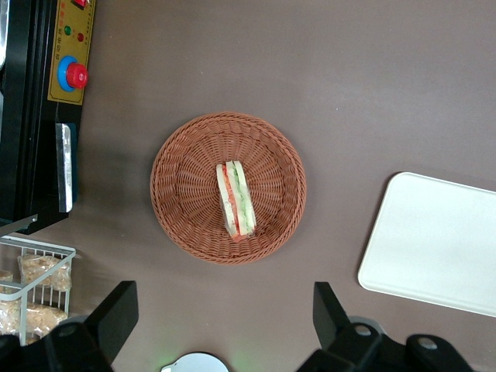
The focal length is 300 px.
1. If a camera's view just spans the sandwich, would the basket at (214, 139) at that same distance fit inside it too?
no
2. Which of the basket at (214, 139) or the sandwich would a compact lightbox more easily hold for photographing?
the sandwich
